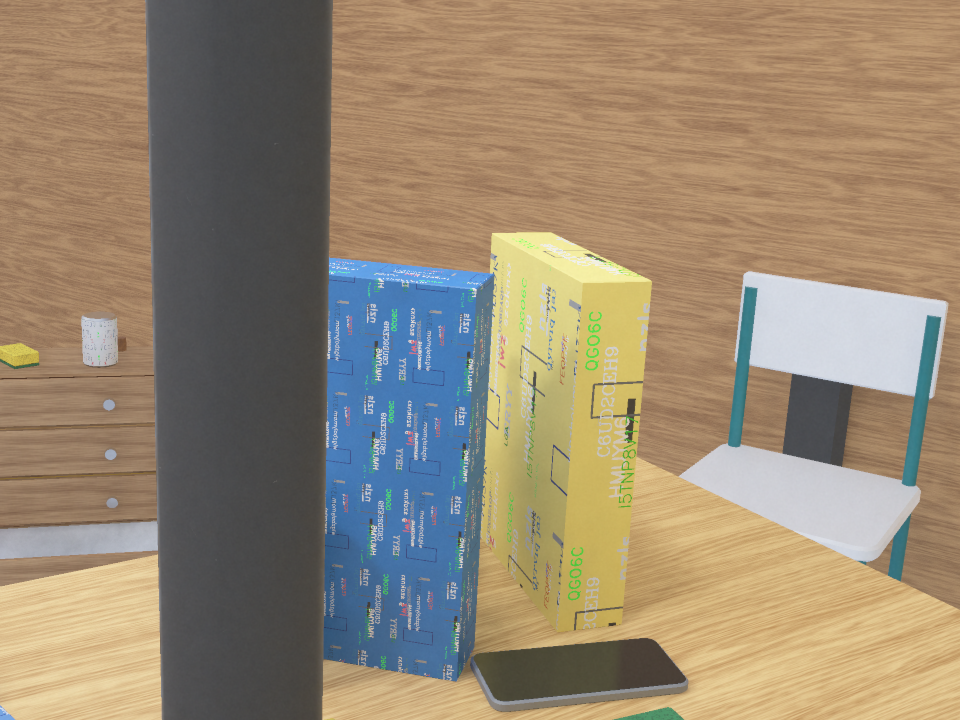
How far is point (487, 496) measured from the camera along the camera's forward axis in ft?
3.668

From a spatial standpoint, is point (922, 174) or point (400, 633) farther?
point (922, 174)

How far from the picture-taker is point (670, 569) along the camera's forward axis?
109.6 centimetres

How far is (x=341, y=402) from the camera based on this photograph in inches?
33.85

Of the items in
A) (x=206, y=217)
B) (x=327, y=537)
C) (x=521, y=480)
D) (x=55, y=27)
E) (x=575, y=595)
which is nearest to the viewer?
(x=206, y=217)

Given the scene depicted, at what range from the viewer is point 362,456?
34.11 inches

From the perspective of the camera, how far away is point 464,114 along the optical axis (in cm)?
322.5

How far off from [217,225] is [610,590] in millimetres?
631

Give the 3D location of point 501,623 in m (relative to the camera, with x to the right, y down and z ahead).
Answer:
(0.017, 0.208, 0.984)

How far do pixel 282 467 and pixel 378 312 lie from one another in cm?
39.2

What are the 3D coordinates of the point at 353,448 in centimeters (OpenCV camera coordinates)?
(-8.8, 6.1, 86.6)

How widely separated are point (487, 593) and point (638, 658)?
0.519 ft

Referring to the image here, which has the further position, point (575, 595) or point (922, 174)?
point (922, 174)

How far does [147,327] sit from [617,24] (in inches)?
73.26

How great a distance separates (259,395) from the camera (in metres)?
0.439

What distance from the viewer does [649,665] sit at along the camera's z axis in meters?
0.915

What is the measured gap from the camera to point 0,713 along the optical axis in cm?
67.8
